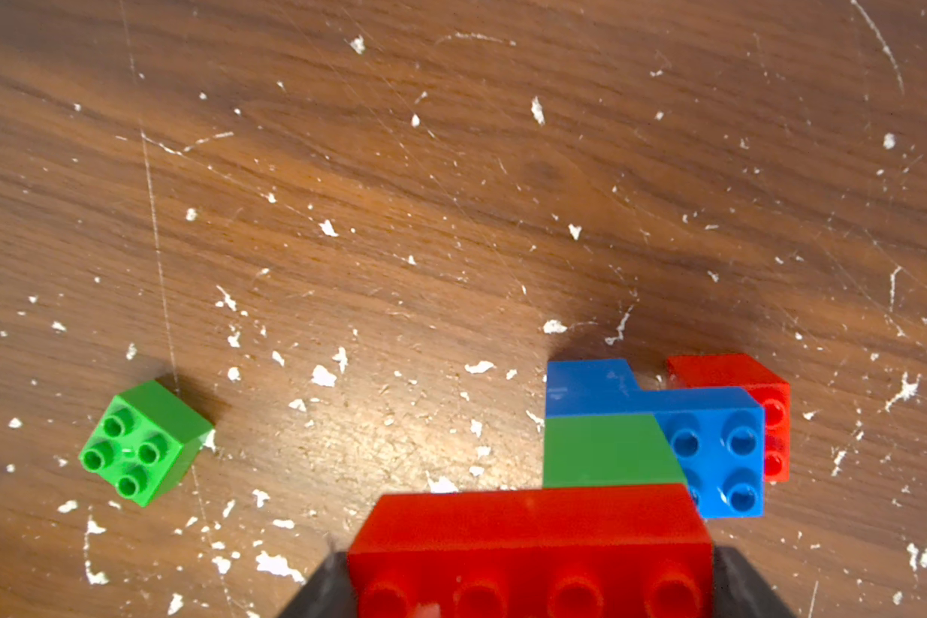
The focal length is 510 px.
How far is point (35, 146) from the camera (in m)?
0.203
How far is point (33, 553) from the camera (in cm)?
22.8
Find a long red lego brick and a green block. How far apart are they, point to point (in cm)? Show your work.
Long red lego brick: at (531, 598), depth: about 8.3 cm
Green block: at (151, 435), depth: about 19.6 cm
Offset in the image plane: about 14.5 cm
Depth offset = 19.6 - 8.3 = 11.3 cm
Straight-line distance = sqrt(offset in the image plane^2 + depth offset^2) = sqrt(14.5^2 + 11.3^2) = 18.4 cm
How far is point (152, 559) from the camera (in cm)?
22.5
